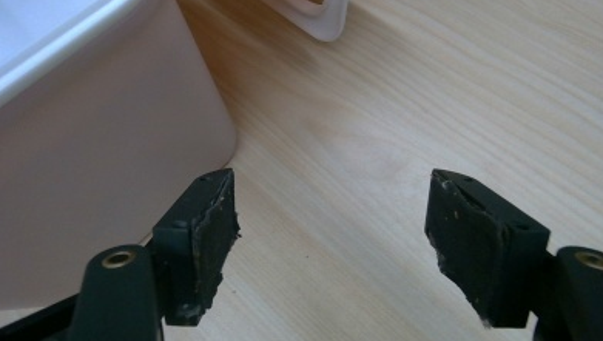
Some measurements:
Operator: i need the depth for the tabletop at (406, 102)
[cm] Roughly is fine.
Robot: approximately 22 cm
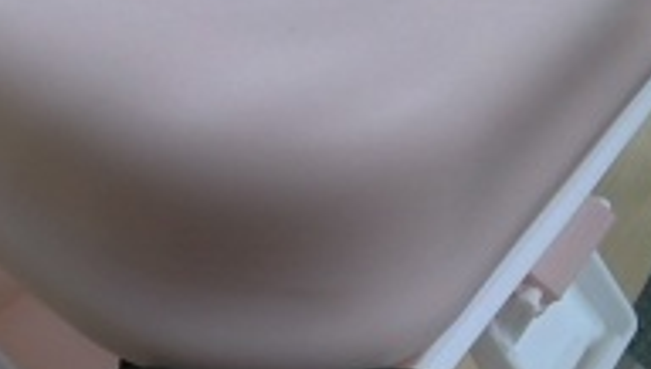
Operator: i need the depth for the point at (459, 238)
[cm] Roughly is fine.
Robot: approximately 9 cm
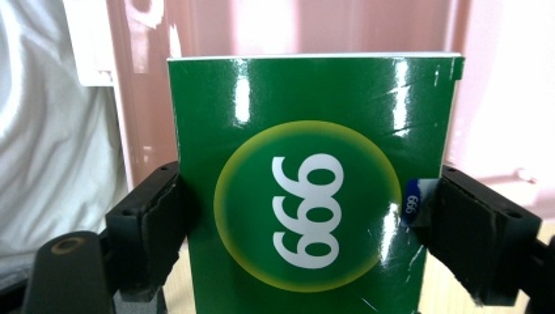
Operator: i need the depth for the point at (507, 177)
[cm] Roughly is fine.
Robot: approximately 19 cm
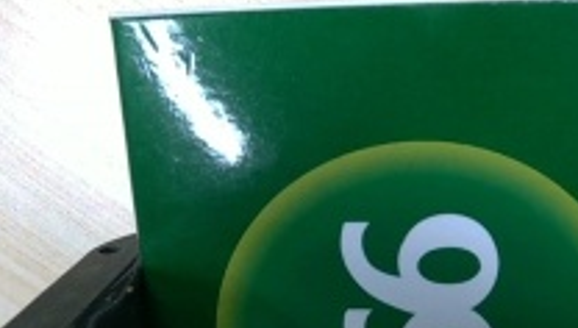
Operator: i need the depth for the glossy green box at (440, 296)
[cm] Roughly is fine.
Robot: approximately 7 cm
